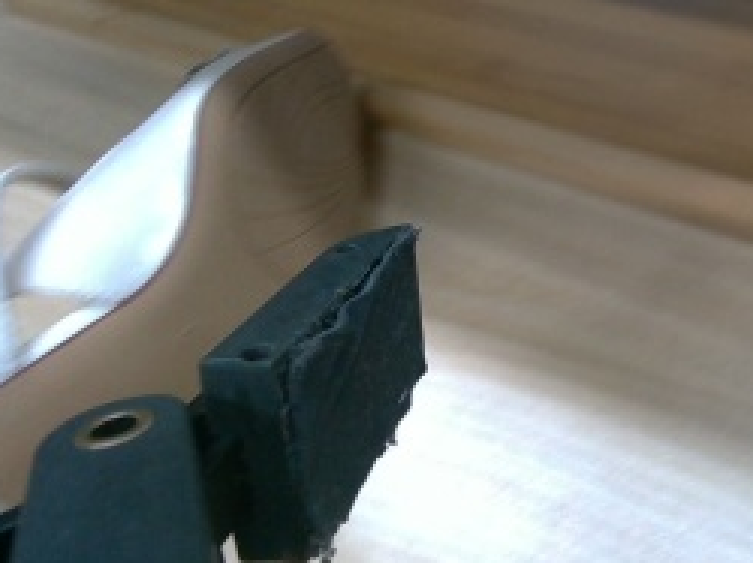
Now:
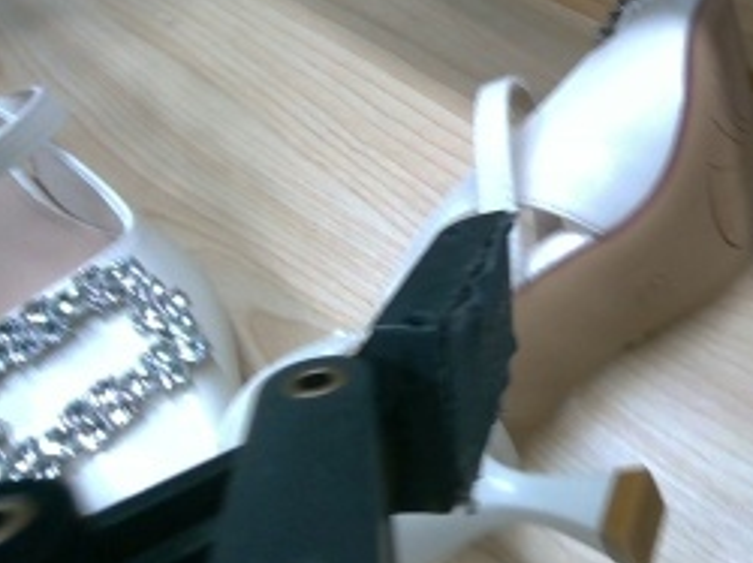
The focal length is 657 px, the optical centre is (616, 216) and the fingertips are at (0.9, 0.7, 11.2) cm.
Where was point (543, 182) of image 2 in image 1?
[51, 265]
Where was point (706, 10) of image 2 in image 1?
[235, 73]
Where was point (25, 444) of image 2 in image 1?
out of view
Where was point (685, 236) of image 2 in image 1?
[221, 285]
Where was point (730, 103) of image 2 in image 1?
[278, 154]
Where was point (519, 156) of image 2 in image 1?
[28, 244]
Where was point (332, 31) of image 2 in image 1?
out of view
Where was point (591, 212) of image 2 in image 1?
[106, 283]
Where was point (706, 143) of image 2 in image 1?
[225, 198]
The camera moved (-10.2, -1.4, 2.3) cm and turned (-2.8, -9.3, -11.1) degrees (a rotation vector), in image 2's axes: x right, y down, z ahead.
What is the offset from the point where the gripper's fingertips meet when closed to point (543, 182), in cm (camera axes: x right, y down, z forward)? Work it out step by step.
Match in image 1: (51, 265)
Lens distortion: small
With the camera's turn undone = (51, 265) rotated by (2.8, 9.3, 11.1) degrees = (218, 141)
Shift in x = 218 - 543 = -325 px
Pixels from centre = 218 - 616 = -398 px
Depth = (focal length * move right - pixels from centre * move ahead) / shift = (657 * (-10.2) - (-398) * 2.3) / (-325) = (-6701.4 - (-915.4)) / (-325) = -5786 / (-325) = 17.8 cm
Right of the camera = (x - centre x) * depth / focal length = (543 - 616) * 17.8 / 657 = -2.0 cm
Down from the camera = (y - centre y) * depth / focal length = (182 - 216) * 17.8 / 657 = -0.9 cm
From the fingertips = (right, down, depth) - fingertips = (-2.0, -0.9, 17.8) - (0.9, 0.7, 11.2) = (-2.9, -1.6, 6.6) cm
Between the fingers? no
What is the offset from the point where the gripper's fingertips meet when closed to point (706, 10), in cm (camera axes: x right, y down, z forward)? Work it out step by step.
Match in image 1: (235, 73)
Lens distortion: small
With the camera's turn undone = (235, 73) rotated by (2.8, 9.3, 11.1) degrees = (396, -6)
Shift in x = 396 - 706 = -310 px
Pixels from centre = 396 - 616 = -220 px
Depth = (focal length * move right - pixels from centre * move ahead) / shift = (657 * (-10.2) - (-220) * 2.3) / (-310) = (-6701.4 - (-506)) / (-310) = -6195.4 / (-310) = 20.0 cm
Right of the camera = (x - centre x) * depth / focal length = (706 - 616) * 20.0 / 657 = 2.7 cm
Down from the camera = (y - centre y) * depth / focal length = (10 - 216) * 20.0 / 657 = -6.3 cm
From the fingertips = (right, down, depth) - fingertips = (2.7, -6.3, 20.0) - (0.9, 0.7, 11.2) = (1.8, -7.0, 8.8) cm
Between the fingers? no
